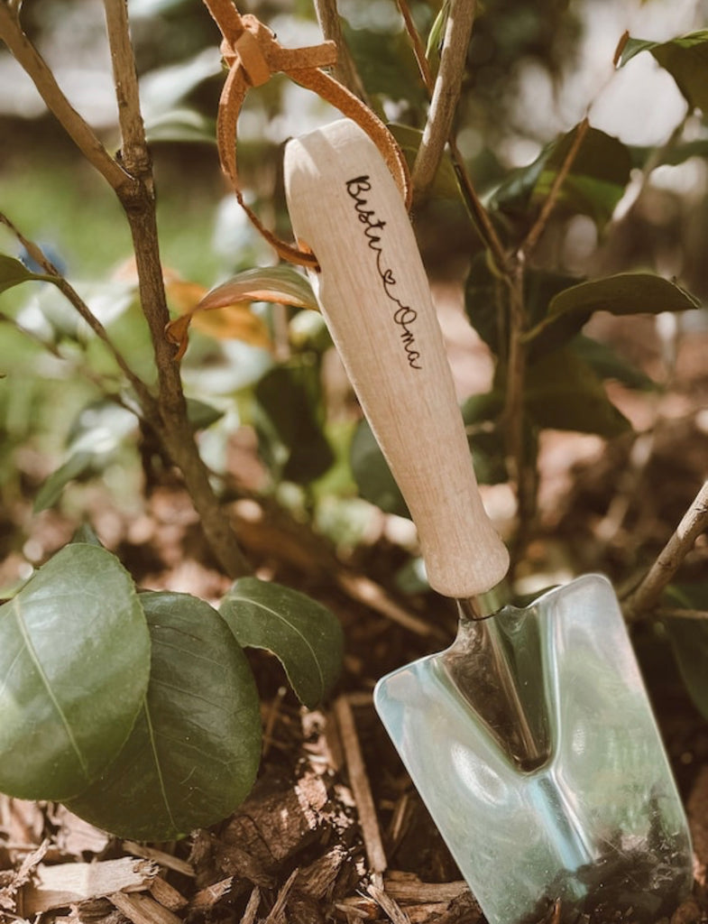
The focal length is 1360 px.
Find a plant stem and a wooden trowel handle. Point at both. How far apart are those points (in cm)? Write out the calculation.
Plant stem: pixel (516, 400), depth ≈ 44.2 cm
Wooden trowel handle: pixel (392, 346), depth ≈ 34.7 cm
Gap across the image ≈ 4.4 cm
Depth gap = 44.2 - 34.7 = 9.5 cm
Distance = √(gap across the image² + depth gap²) = √(4.4² + 9.5²) = 10.5 cm
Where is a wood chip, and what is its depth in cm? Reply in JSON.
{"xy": [360, 786], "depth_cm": 42.8}
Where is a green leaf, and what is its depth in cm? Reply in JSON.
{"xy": [183, 731], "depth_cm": 36.2}
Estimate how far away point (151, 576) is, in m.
0.543
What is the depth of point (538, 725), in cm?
40.9
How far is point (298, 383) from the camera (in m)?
0.508
